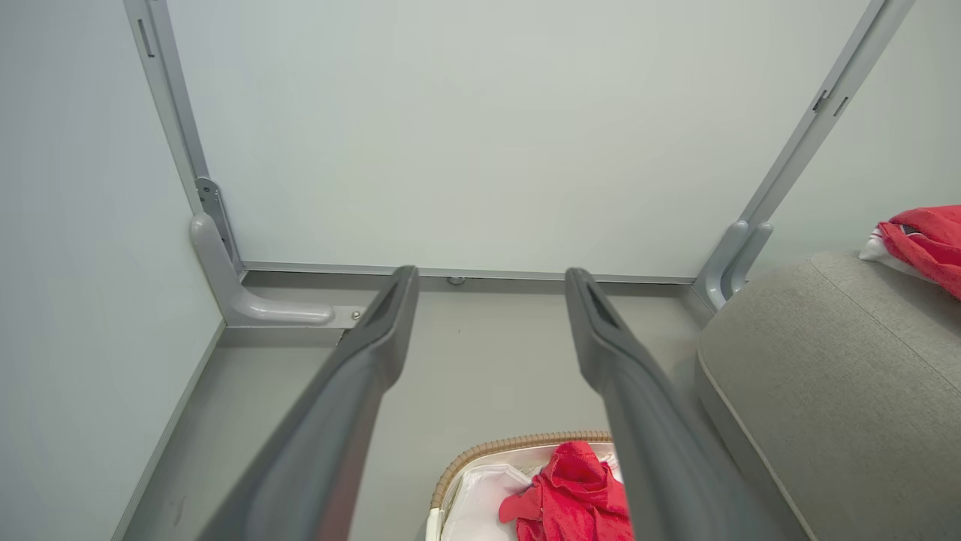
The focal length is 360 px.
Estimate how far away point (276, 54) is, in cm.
44.9
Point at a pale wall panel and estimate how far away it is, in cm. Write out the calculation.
Location: (481, 134)
Edges: (201, 138), (788, 138)
Span in the image = 788 - 201 = 587 px
Real span ~ 95.1 cm
Depth = focal length * real span / span in the image = 360 * 95.1 / 587 = 58.3 cm
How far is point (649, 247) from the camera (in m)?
0.746
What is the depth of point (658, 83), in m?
0.544
